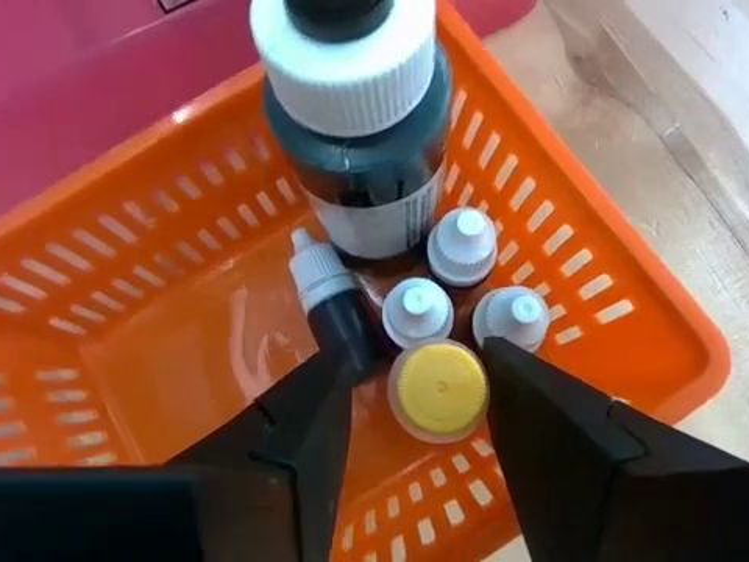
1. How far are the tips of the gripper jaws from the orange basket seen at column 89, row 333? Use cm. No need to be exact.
11 centimetres
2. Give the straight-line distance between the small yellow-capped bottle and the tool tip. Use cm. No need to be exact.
2 centimetres
